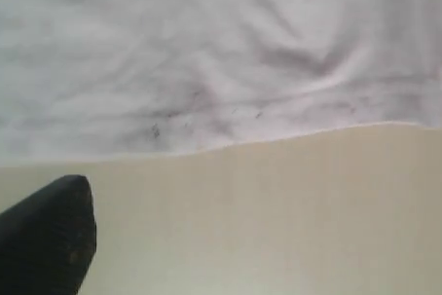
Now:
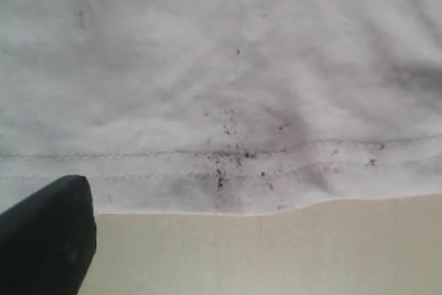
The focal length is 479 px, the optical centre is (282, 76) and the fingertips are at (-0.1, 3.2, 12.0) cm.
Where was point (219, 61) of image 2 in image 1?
[146, 53]
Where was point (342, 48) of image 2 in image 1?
[229, 40]
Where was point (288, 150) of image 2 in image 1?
[200, 110]
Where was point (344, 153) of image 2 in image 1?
[240, 110]
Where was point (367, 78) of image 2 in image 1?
[249, 59]
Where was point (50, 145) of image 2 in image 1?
[30, 114]
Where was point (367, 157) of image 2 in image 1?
[256, 112]
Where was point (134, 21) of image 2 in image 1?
[83, 29]
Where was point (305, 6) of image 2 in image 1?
[200, 15]
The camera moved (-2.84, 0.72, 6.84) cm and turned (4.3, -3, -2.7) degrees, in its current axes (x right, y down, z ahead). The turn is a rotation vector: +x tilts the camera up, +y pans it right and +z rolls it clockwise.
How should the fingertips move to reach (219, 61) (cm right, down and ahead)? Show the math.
Match in image 1: (146, 53)
Lens distortion: small
With the camera's turn undone = (146, 53) rotated by (-4.3, 3, 2.7) degrees = (173, 83)
Shift in x = 173 − 219 = -46 px
Pixels from centre = 173 − 282 = -109 px
Depth = (focal length × move right − pixels from centre × move ahead) / shift = (479 × (-2.84) − (-109) × 6.84) / (-46) = (-1360.36 − (-745.56)) / (-46) = -614.8 / (-46) = 13.4 cm
Right of the camera = (x − centre x) × depth / focal length = (219 − 282) × 13.4 / 479 = -1.8 cm
Down from the camera = (y − centre y) × depth / focal length = (61 − 76) × 13.4 / 479 = -0.4 cm
From the fingertips = (right, down, depth) − fingertips = (-1.8, -0.4, 13.4) − (-0.1, 3.2, 12.0) = (-1.7, -3.6, 1.4) cm
Between the fingers? no
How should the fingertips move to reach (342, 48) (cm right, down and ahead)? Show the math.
Match in image 1: (229, 40)
Lens distortion: small
With the camera's turn undone = (229, 40) rotated by (-4.3, 3, 2.7) degrees = (255, 74)
Shift in x = 255 − 342 = -87 px
Pixels from centre = 255 − 282 = -27 px
Depth = (focal length × move right − pixels from centre × move ahead) / shift = (479 × (-2.84) − (-27) × 6.84) / (-87) = (-1360.36 − (-184.68)) / (-87) = -1175.68 / (-87) = 13.5 cm
Right of the camera = (x − centre x) × depth / focal length = (342 − 282) × 13.5 / 479 = 1.7 cm
Down from the camera = (y − centre y) × depth / focal length = (48 − 76) × 13.5 / 479 = -0.8 cm
From the fingertips = (right, down, depth) − fingertips = (1.7, -0.8, 13.5) − (-0.1, 3.2, 12.0) = (1.8, -4.0, 1.5) cm
Between the fingers? no
